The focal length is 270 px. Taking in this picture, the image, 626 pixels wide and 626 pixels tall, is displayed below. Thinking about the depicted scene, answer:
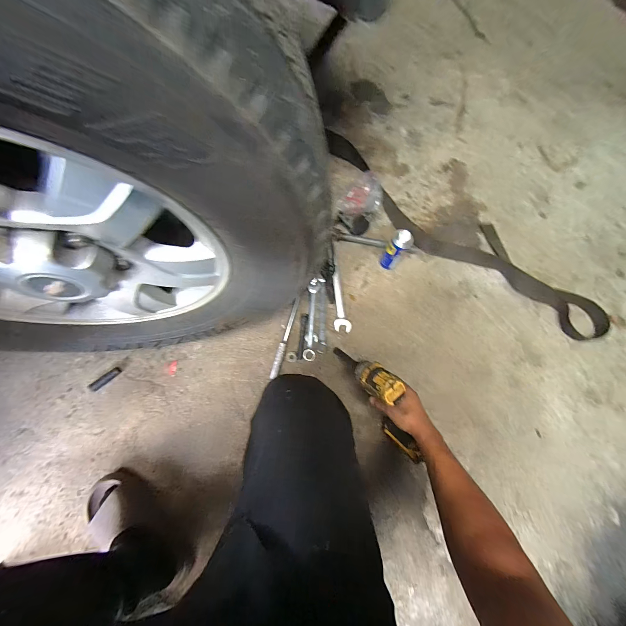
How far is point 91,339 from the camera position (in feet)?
1.808

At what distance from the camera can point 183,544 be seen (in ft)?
2.008

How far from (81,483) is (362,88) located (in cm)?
148.0

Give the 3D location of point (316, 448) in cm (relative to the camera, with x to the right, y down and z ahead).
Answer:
(0.5, 20.2, 40.7)

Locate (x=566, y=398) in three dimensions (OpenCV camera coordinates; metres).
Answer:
(0.691, 0.232, 0.747)

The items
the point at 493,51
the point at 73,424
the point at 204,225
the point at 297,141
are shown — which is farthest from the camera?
the point at 493,51

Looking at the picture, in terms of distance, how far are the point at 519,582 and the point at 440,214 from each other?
33.96 inches

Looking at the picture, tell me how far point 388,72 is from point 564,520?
1519 millimetres

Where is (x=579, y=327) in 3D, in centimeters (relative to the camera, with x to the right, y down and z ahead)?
(76.4, 4.1, 78.5)

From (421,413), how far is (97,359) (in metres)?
0.826

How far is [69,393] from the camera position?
2.343 feet

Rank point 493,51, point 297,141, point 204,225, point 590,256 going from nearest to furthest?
point 297,141, point 204,225, point 590,256, point 493,51

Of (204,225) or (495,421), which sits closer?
(204,225)

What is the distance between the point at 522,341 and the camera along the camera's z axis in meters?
0.789

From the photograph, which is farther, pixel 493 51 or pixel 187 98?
pixel 493 51

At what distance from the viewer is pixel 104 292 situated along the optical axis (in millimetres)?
399

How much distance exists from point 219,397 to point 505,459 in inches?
30.06

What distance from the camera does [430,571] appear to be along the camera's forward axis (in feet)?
2.092

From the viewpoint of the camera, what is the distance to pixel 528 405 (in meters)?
0.743

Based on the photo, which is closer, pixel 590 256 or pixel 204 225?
pixel 204 225

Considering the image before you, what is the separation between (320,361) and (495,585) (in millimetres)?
506

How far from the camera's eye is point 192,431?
701mm

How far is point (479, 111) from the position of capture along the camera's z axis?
0.998 metres
